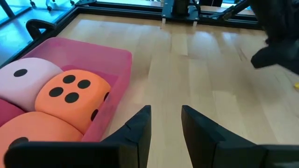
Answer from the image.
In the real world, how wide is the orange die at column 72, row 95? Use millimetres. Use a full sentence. The orange die at column 72, row 95 is roughly 79 mm across.
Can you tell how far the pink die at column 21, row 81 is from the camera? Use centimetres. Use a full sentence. The distance from the camera to the pink die at column 21, row 81 is 21.1 cm.
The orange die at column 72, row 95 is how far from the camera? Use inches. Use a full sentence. In this image, the depth of the orange die at column 72, row 95 is roughly 8.0 in.
